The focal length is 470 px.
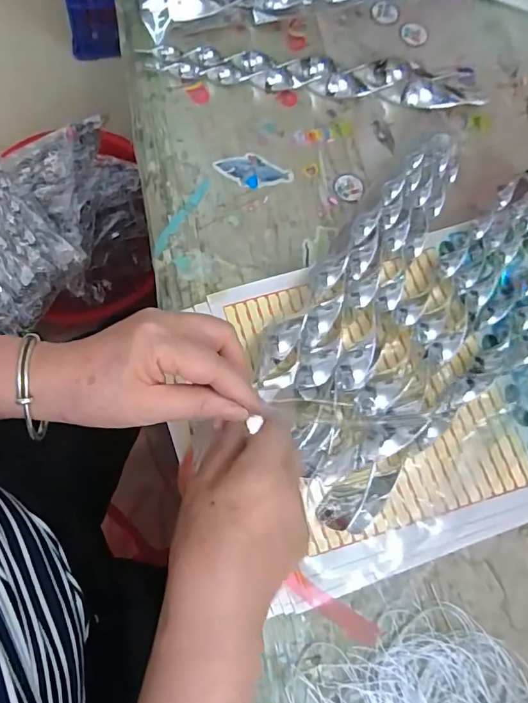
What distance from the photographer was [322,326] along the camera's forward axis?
1.244 ft

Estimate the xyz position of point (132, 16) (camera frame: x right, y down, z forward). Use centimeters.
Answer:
(-13.3, -31.2, 44.9)

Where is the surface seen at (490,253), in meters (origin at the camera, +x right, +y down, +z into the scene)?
(0.164, -0.072, 0.419)

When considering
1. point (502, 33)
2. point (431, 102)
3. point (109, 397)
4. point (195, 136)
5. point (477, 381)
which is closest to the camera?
point (109, 397)

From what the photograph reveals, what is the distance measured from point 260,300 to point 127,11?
32.0 centimetres

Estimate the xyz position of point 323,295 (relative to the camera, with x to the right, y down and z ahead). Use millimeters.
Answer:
(36, -39, 382)

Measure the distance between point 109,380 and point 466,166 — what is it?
1.191 ft

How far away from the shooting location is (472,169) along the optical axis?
455mm

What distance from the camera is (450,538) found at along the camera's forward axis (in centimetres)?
35.3

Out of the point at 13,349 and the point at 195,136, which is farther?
the point at 195,136

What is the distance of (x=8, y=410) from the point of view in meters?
0.24

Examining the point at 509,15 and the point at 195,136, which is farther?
the point at 509,15

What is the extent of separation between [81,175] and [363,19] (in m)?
0.47

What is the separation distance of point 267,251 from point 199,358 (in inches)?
6.93

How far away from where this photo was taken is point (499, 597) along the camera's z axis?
0.36 meters

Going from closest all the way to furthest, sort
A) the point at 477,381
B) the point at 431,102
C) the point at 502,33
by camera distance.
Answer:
the point at 477,381 < the point at 431,102 < the point at 502,33

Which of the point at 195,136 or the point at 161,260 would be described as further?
the point at 195,136

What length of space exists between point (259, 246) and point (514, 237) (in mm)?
195

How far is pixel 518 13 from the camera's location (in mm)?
536

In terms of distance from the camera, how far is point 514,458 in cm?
38.2

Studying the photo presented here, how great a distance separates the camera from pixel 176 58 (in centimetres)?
42.4

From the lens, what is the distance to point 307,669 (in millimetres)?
315

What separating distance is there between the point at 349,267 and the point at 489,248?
11.2cm
